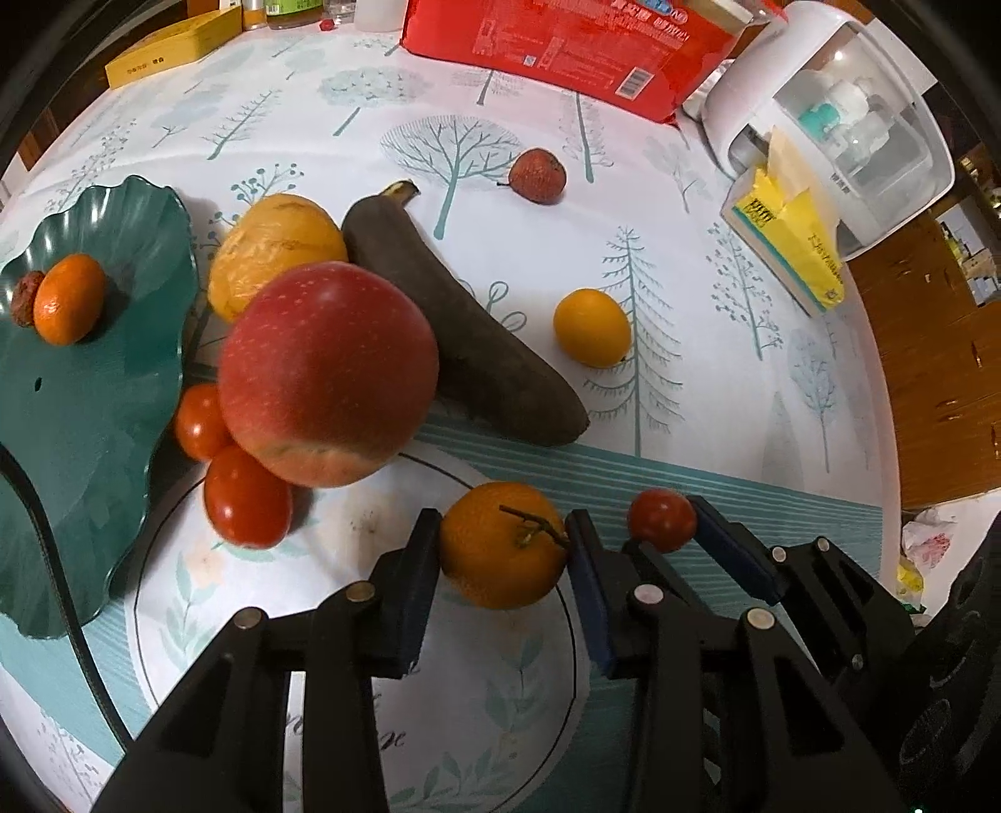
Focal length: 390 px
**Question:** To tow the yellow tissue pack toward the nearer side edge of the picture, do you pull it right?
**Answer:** yes

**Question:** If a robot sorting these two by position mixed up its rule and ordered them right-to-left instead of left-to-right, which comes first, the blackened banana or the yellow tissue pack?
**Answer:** the yellow tissue pack

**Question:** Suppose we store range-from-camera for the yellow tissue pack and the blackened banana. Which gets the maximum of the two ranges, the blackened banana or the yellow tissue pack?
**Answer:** the yellow tissue pack

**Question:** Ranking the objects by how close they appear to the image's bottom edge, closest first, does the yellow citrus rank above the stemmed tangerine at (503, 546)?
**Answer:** no

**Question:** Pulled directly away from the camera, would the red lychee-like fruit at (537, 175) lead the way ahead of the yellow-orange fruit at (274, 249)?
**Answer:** yes

